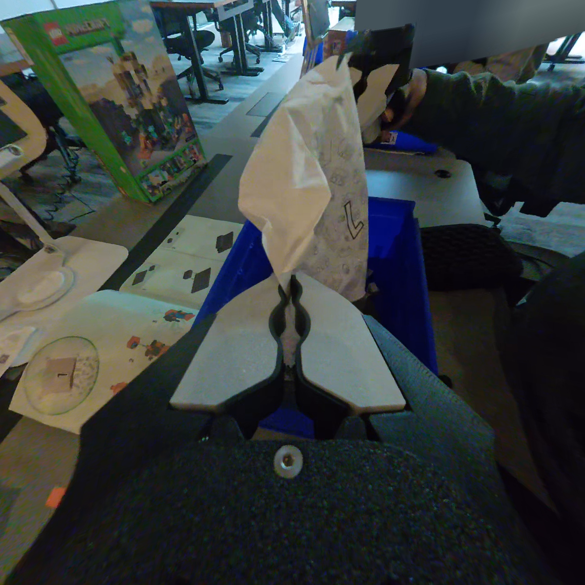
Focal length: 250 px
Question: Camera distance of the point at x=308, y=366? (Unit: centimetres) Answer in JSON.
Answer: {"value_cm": 7.4}

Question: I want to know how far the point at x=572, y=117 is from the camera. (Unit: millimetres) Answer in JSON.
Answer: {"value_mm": 299}

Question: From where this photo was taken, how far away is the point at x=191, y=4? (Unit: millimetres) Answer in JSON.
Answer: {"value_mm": 2179}

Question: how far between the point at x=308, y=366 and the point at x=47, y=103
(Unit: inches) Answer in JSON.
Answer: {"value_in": 102.1}

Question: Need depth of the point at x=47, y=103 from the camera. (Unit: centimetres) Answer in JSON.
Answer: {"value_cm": 163.2}

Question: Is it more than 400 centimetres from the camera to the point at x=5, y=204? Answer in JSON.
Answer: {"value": false}

